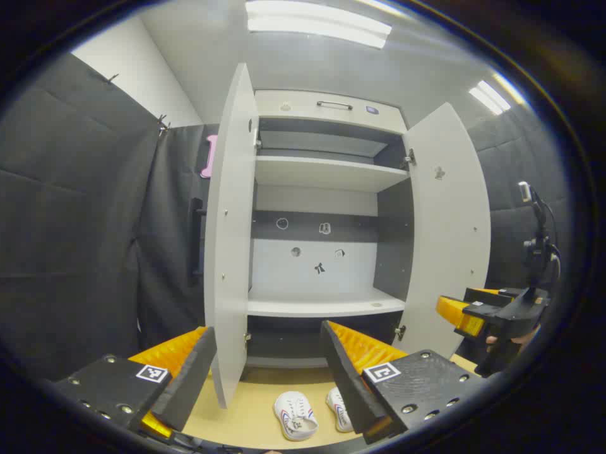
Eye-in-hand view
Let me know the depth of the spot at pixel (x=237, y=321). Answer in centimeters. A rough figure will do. around 35 cm
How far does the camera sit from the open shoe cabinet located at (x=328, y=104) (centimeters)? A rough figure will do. around 59 cm
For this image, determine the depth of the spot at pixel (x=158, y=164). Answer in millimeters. around 742 mm
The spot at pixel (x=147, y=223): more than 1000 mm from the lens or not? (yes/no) no
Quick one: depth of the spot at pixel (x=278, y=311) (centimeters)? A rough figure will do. around 46 cm
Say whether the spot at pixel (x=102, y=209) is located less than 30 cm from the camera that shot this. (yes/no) no
